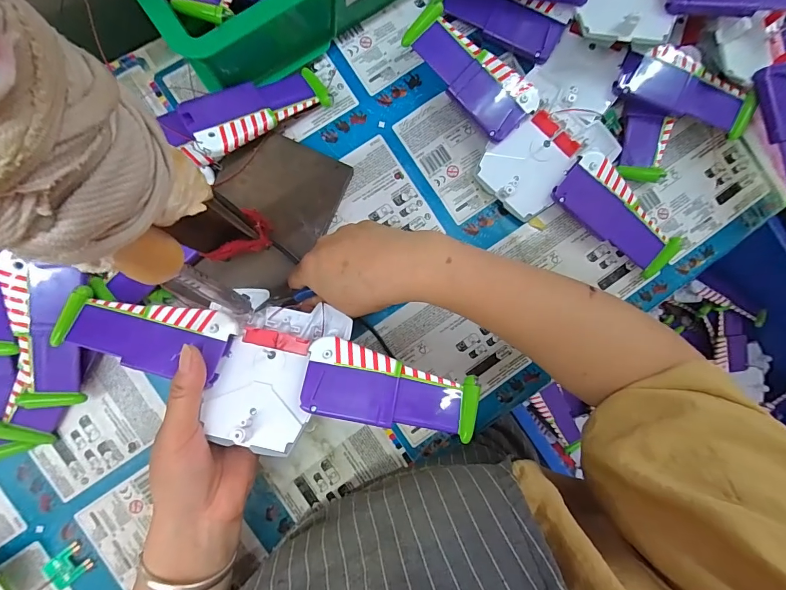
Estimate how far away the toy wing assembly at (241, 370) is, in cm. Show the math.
Opposite edges: (51, 340), (472, 435)
Physical span ≈ 31.3 cm
Span in the image = √((472 - 51)² + (435 - 340)²) = 432 px
Focal length ≈ 390 px
Distance from the camera = focal length × physical span / span in the image = 390 × 31.3 / 432 = 28.3 cm
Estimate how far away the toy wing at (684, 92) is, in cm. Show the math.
Opposite edges: (622, 62), (751, 116)
Physical span ≈ 12.2 cm
Span in the image = √((751 - 622)² + (116 - 62)²) = 140 px
Distance from the camera = focal length × physical span / span in the image = 390 × 12.2 / 140 = 34.0 cm
